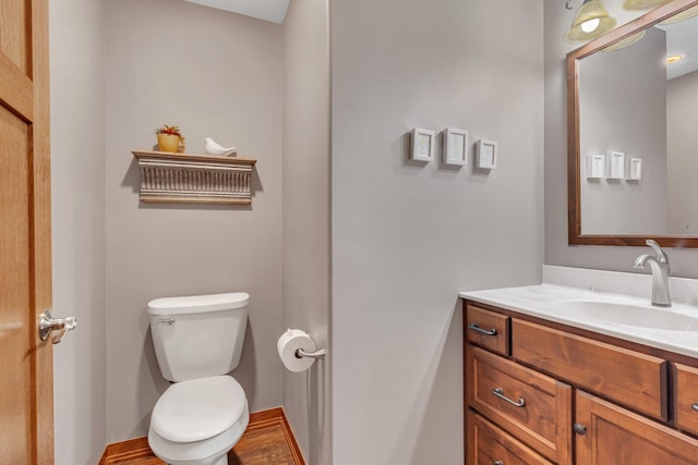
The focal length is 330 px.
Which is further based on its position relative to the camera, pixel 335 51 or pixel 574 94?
pixel 574 94

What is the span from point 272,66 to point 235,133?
0.49 m

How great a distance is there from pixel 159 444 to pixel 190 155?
4.41 feet

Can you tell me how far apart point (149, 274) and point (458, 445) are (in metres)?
1.76

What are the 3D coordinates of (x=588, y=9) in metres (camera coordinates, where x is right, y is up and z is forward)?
(1.03, 0.96, 1.41)

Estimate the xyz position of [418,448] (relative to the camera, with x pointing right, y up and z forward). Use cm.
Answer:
(28, -87, 131)

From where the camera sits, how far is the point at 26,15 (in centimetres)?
73

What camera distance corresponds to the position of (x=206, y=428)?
1267 millimetres

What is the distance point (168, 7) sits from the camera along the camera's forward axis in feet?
6.00

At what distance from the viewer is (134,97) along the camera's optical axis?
5.79 ft

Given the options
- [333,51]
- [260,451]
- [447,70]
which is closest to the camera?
[333,51]

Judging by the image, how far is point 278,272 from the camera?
2.07 meters

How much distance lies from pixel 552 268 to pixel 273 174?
5.35 ft

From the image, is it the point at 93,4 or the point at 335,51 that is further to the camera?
the point at 93,4

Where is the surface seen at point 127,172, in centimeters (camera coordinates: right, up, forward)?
(-119, 32, 175)

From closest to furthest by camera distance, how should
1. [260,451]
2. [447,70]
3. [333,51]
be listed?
[333,51], [447,70], [260,451]

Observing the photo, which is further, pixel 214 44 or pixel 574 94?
pixel 214 44

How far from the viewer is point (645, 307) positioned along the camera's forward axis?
1.16 meters

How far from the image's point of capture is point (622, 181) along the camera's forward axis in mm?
1419

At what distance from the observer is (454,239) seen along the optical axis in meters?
1.40

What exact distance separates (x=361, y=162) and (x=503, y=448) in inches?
46.5

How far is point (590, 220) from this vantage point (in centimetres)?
149

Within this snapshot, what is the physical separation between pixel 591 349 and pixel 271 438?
1710mm
